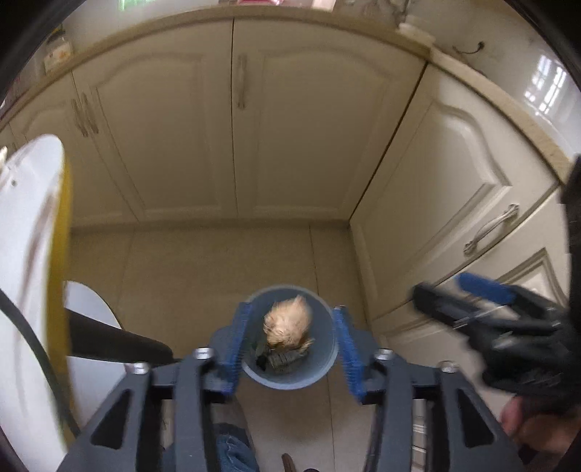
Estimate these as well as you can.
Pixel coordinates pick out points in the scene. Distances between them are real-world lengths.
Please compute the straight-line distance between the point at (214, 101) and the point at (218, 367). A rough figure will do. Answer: Best guess: 54 cm.
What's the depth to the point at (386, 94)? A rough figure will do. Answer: It's roughly 43 cm from the lens.
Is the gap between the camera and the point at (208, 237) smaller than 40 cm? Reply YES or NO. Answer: NO
